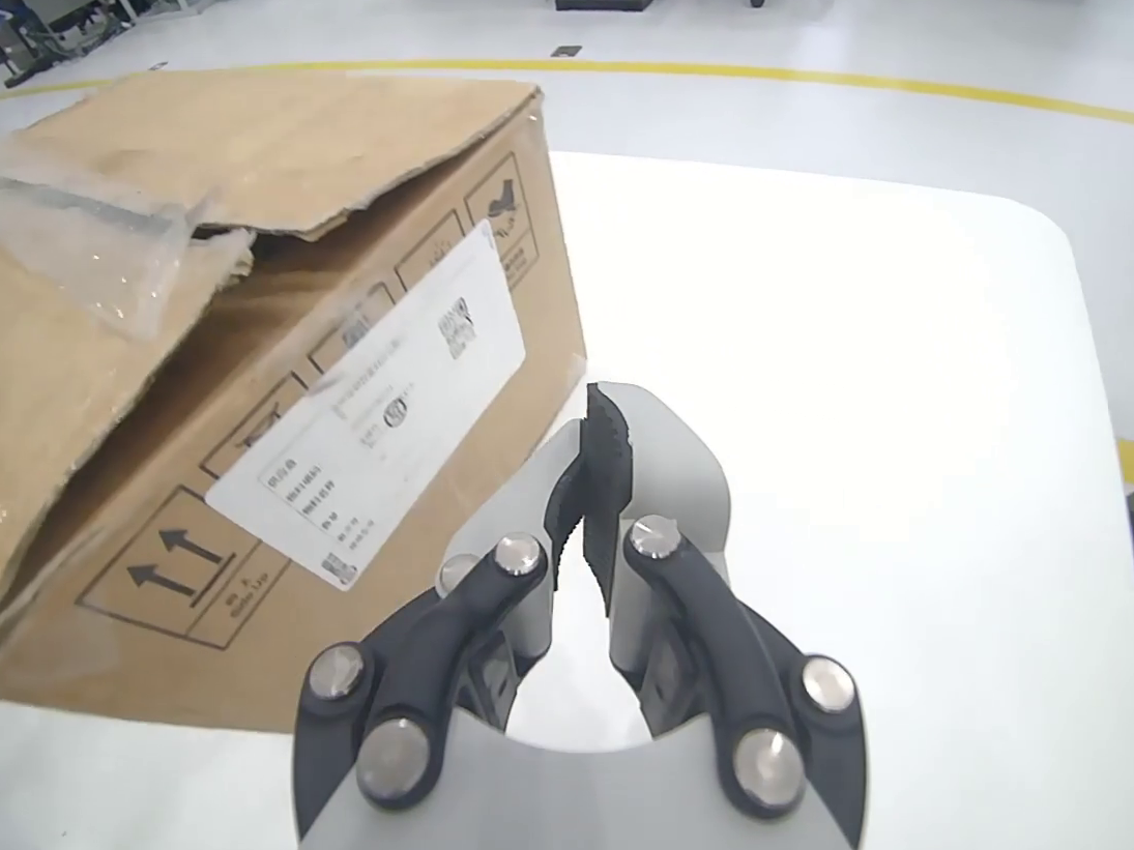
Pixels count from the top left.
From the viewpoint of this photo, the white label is 16.5 centimeters away.
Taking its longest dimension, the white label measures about 12.7 centimeters.
